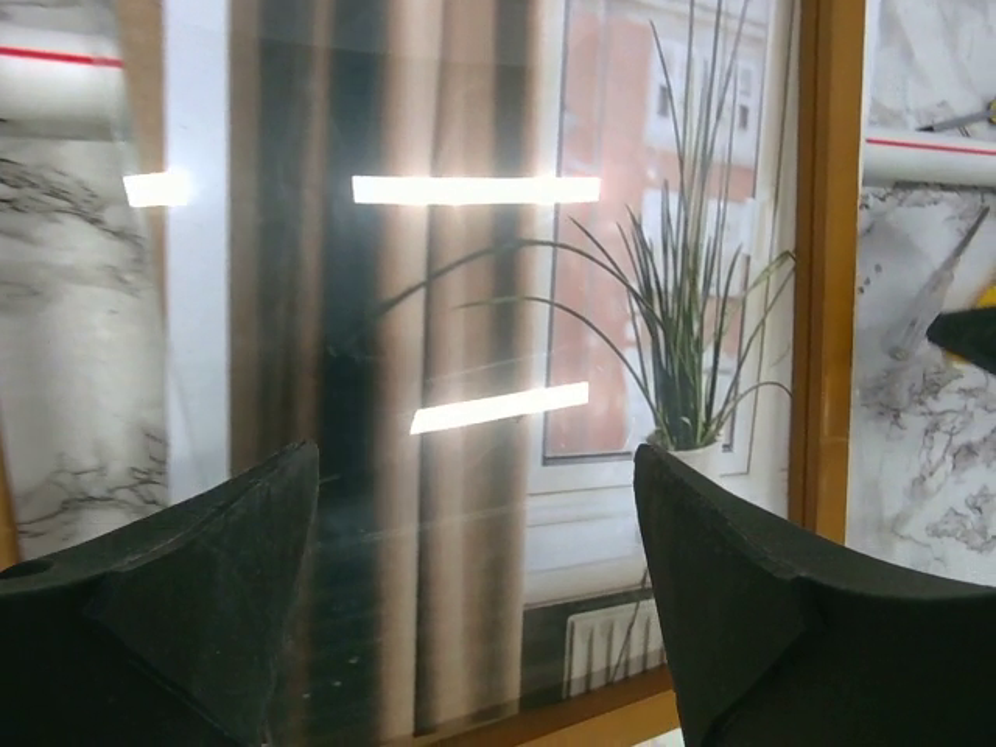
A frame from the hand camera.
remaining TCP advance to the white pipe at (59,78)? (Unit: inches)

3.6 inches

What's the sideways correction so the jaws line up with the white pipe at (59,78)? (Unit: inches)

left by 4.6 inches

